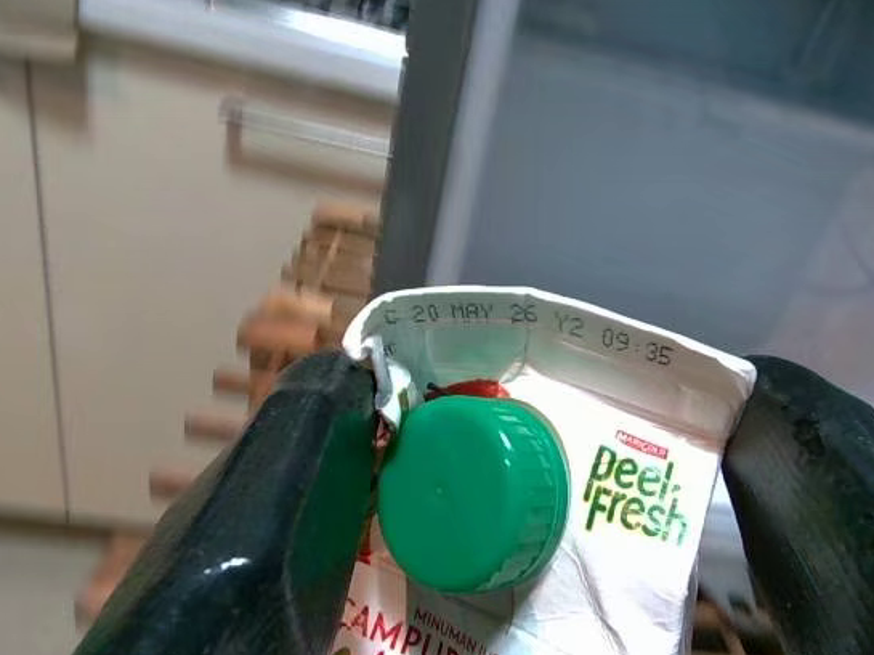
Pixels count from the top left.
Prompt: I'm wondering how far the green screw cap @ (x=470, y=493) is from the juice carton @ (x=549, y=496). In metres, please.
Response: That's roughly 0.010 m.

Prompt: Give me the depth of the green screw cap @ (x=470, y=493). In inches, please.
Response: Its depth is about 3.3 in.

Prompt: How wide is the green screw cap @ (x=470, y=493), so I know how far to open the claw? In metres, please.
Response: About 0.026 m, judging by the image.

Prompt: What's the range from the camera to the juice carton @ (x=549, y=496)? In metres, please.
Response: It's about 0.085 m away.

